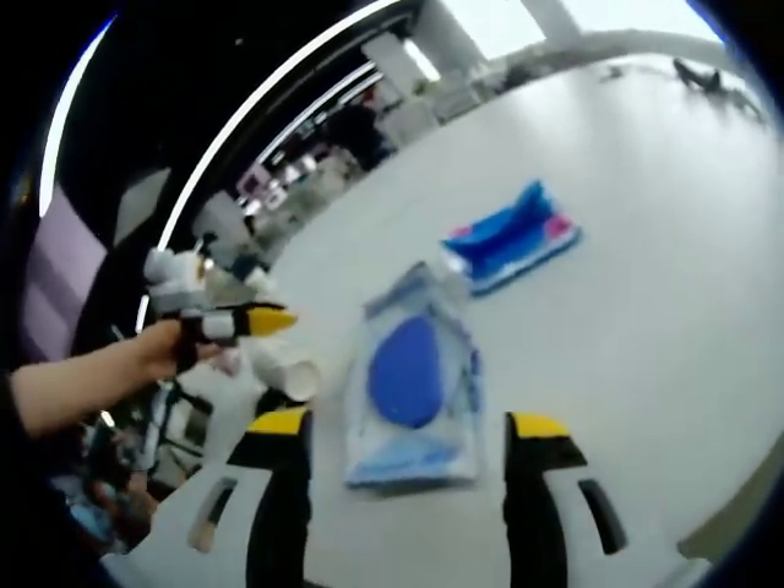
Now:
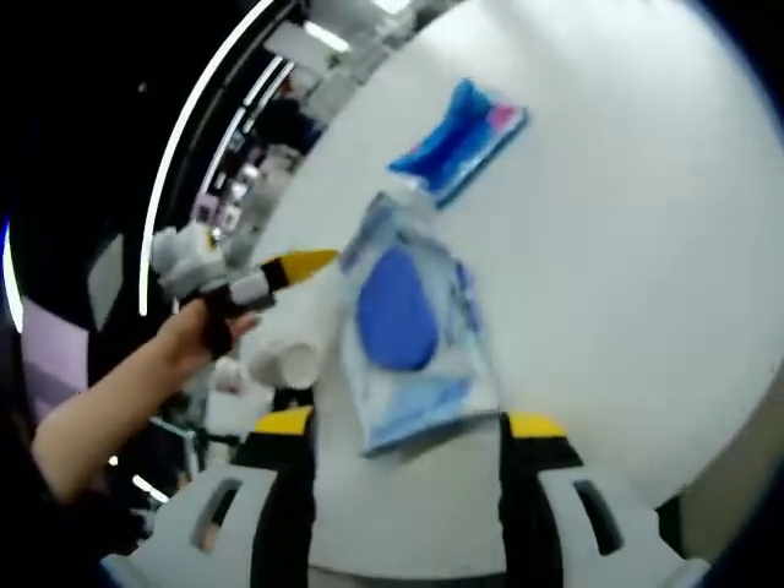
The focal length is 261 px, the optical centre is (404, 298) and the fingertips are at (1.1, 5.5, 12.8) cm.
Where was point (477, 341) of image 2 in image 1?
[473, 419]
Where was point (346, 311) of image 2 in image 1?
[359, 355]
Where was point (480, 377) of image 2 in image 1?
[468, 450]
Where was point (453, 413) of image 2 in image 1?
[438, 473]
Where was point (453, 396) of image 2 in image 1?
[441, 459]
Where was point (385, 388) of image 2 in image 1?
[380, 433]
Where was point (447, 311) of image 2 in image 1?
[455, 388]
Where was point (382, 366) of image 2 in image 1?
[382, 414]
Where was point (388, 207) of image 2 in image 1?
[425, 278]
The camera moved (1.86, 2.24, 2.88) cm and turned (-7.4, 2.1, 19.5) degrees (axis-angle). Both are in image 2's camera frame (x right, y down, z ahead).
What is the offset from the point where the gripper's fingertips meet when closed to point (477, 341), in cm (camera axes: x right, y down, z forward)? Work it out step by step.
In image 1: (473, 419)
Lens distortion: too large to triangulate
Depth ≈ 15.0 cm
Right of the camera = (x − centre x) × depth / focal length = (477 − 404) × 15.0 / 261 = 4.2 cm
Down from the camera = (y − centre y) × depth / focal length = (341 − 298) × 15.0 / 261 = 2.5 cm
From the fingertips = (right, down, depth) − fingertips = (4.2, 2.5, 15.0) − (1.1, 5.5, 12.8) = (3.1, -3.0, 2.2) cm
Would the fingertips close on that exact spot? no
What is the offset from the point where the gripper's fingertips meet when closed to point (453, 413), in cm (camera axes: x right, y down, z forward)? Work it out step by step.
In image 1: (438, 473)
Lens distortion: too large to triangulate
Depth ≈ 13.4 cm
Right of the camera ≈ 2.8 cm
Down from the camera ≈ 6.4 cm
From the fingertips = (right, down, depth) − fingertips = (2.8, 6.4, 13.4) − (1.1, 5.5, 12.8) = (1.7, 0.9, 0.6) cm
Would the fingertips close on that exact spot? maybe
